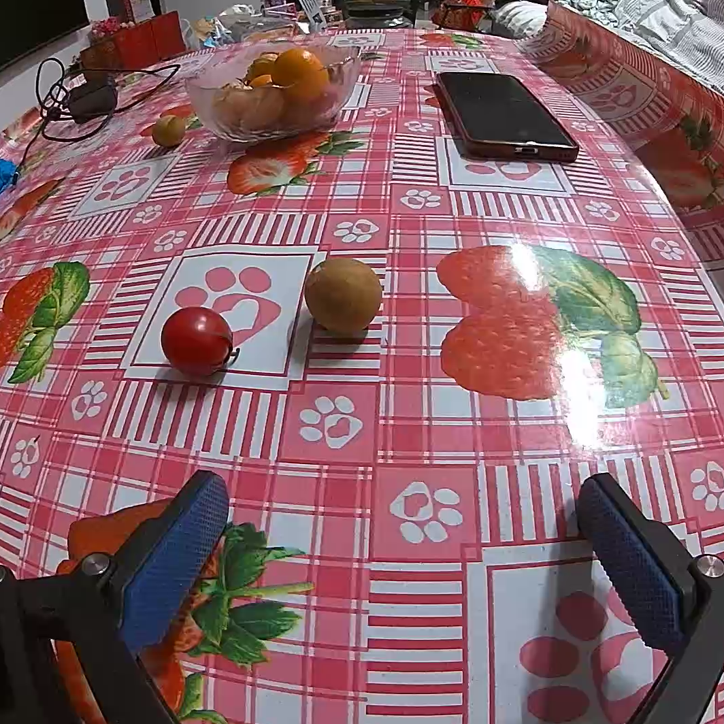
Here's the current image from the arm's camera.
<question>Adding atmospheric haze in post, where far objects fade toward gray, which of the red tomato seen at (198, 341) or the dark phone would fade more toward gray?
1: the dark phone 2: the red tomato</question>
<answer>1</answer>
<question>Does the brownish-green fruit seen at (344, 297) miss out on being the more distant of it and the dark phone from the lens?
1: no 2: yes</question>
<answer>2</answer>
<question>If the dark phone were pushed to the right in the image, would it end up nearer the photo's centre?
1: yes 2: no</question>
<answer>2</answer>
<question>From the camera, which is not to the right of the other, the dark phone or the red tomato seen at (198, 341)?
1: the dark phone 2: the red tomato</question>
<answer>2</answer>
